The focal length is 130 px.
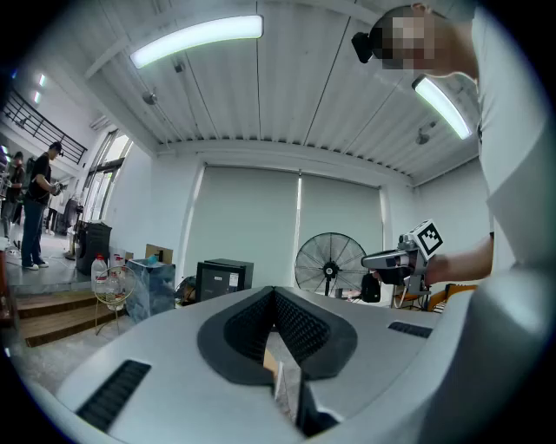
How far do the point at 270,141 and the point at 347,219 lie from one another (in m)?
1.917

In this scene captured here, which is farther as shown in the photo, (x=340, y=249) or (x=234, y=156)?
(x=234, y=156)

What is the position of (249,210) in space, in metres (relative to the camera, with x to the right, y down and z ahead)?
(-0.437, -0.191, 2.083)

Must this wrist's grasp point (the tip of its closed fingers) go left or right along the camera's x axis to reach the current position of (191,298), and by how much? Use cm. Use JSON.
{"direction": "left", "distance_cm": 103.9}

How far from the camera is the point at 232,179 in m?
2.166

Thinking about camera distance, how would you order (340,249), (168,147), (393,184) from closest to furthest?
(340,249)
(168,147)
(393,184)

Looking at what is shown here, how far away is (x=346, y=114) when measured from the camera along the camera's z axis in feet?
4.377

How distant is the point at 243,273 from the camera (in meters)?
0.984

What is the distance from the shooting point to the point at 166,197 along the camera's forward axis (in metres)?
1.820

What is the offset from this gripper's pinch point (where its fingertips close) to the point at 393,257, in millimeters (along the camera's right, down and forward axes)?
(250, 27, 121)

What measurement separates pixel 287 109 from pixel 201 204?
1.934 meters

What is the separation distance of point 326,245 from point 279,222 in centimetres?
92.5

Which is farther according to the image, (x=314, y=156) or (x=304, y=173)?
(x=304, y=173)

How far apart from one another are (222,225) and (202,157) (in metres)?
1.318

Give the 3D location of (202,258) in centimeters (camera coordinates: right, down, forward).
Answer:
(-116.7, 58.2, 187.9)

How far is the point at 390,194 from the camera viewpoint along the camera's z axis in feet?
7.037

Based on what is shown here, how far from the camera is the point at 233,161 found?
216.8 centimetres

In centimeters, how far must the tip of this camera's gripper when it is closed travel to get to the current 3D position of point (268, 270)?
197.4

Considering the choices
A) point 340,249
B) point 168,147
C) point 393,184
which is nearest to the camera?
point 340,249

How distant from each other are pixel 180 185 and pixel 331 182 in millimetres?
2674

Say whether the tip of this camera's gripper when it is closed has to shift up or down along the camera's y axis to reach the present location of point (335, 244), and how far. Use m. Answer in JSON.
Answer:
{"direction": "down", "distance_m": 0.192}

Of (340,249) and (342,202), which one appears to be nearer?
(340,249)

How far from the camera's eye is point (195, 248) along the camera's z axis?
189.4 centimetres

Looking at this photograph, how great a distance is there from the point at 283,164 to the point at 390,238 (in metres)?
2.403

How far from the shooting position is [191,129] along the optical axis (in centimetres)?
170.6

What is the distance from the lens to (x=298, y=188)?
221.9cm

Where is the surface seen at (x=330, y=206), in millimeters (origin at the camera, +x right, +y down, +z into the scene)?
(939, -270, 2201)
